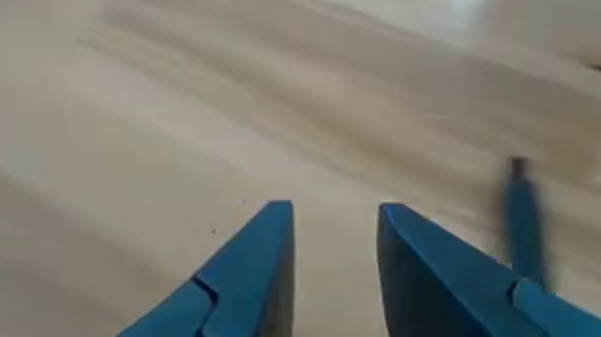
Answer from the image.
Which one is less deep in the scene, pixel 327,4 or the dark pen at pixel 525,219?
Weighing pixel 327,4 against the dark pen at pixel 525,219 for camera distance, the nearer is the dark pen at pixel 525,219.
What's the depth of pixel 227,152 in this frame?
The distance between the camera and pixel 227,152 comes out to 18.7 centimetres.
So how far away from us is pixel 371,178 in this picture?
Pixel 371,178 lies at roughly 18.8 centimetres from the camera.
